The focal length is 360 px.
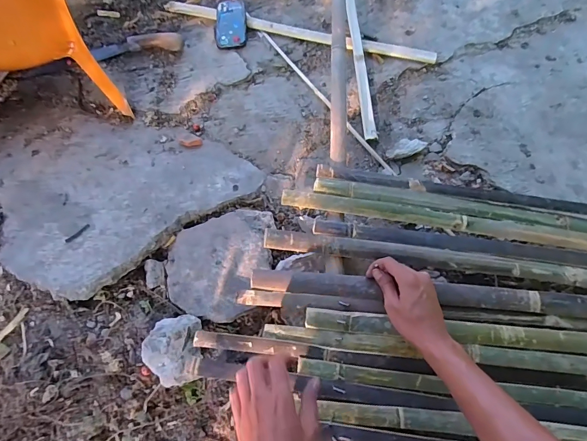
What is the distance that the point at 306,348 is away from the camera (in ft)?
1.78

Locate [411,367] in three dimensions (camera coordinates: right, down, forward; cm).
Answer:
(17.5, 21.8, 53.6)

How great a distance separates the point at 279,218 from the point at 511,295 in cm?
41.9

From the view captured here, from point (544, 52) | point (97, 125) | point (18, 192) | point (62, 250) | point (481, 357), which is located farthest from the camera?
point (544, 52)

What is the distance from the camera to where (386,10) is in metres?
1.05

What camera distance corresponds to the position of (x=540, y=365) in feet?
1.76

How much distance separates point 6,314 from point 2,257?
4.15 inches

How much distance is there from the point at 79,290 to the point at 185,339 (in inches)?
8.08

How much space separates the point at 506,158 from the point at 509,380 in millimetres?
467

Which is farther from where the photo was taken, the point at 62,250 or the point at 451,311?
the point at 62,250

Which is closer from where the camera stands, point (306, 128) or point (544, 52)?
point (306, 128)

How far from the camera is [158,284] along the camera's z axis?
2.124 ft

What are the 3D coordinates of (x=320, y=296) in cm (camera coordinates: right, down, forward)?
(4.3, 12.4, 58.4)

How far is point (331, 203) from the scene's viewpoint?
643mm

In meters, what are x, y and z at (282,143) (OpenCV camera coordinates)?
(-0.026, -0.178, 0.832)

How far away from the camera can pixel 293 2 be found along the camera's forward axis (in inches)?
43.07

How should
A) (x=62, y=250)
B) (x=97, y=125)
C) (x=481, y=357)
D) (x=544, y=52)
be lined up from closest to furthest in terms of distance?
(x=481, y=357), (x=62, y=250), (x=97, y=125), (x=544, y=52)

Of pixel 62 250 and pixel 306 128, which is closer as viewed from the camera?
pixel 62 250

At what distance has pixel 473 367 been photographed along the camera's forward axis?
44.6 cm

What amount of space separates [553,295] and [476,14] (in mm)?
841

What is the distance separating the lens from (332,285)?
58.2 centimetres

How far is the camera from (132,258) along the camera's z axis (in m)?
0.64

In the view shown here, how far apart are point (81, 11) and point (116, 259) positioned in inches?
33.44
